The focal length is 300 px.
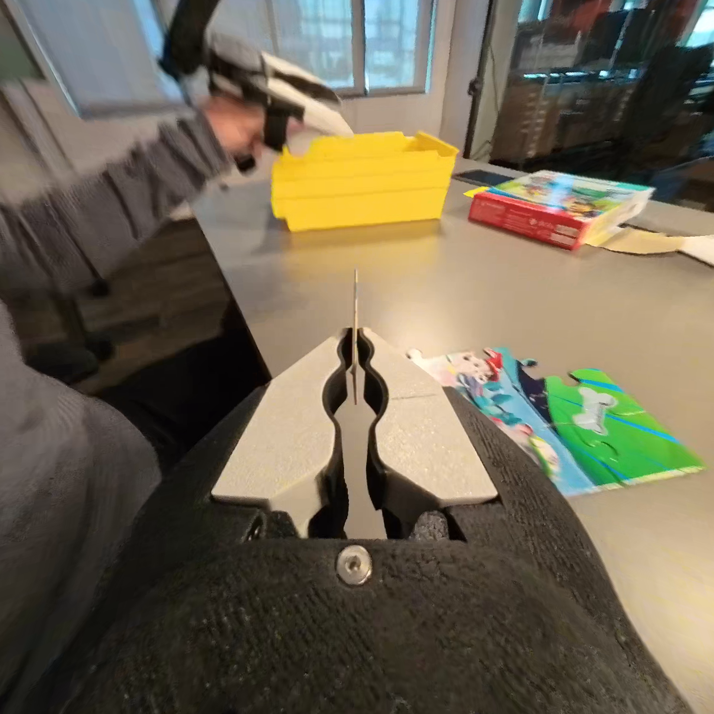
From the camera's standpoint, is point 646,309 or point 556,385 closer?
point 556,385

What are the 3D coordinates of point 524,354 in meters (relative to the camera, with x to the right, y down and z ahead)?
(0.150, -0.002, 0.270)

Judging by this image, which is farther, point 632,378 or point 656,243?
point 656,243

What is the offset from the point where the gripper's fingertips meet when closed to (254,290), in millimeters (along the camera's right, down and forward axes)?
(-127, -69, 220)

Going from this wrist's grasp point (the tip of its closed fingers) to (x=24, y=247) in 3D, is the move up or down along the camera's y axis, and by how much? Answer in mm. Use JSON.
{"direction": "up", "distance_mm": 98}

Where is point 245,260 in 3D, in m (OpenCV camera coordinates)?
(-0.163, -0.140, 0.437)

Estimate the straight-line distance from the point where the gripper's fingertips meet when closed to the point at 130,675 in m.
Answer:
0.130

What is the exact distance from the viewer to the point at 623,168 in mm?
3079

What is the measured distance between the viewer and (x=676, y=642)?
0.131 meters

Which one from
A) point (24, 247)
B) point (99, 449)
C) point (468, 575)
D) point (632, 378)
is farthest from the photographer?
point (24, 247)

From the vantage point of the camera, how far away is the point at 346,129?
34.3cm

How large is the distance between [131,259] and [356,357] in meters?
2.595

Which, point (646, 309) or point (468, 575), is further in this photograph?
point (646, 309)

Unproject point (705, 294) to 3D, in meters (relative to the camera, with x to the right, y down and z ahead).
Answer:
(0.382, -0.069, 0.328)

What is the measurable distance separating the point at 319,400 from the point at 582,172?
438.2 cm

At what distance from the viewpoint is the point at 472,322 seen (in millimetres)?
307

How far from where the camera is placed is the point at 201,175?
354mm

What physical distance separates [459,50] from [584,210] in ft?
11.795

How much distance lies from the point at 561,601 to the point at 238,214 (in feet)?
2.259

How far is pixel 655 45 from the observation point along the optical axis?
10.076ft

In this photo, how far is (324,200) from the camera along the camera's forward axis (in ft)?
1.575

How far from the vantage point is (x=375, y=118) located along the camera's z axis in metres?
2.877

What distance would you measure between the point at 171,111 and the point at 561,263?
9.625 ft

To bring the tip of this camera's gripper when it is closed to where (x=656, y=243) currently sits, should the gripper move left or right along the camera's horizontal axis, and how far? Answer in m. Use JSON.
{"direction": "right", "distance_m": 0.414}

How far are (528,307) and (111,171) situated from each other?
47.9 centimetres

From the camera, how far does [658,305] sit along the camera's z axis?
316 mm

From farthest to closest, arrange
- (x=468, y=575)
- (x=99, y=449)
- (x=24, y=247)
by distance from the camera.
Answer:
(x=24, y=247), (x=99, y=449), (x=468, y=575)
